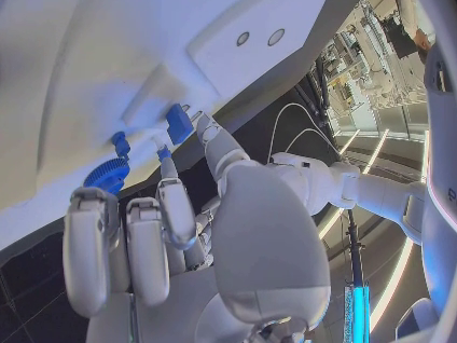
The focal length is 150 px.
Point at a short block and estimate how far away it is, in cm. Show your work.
Pixel: (178, 123)
Endpoints: (170, 109), (186, 141)
Apparent span = sqrt((186 - 170)^2 + (141 - 109)^2) = 36 px
Physical span: about 3.1 cm
Depth = focal length * physical span / apparent span = 150 * 3.1 / 36 = 12.9 cm
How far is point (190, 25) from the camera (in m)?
0.07
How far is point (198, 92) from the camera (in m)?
0.14
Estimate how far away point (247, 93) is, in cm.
25.9
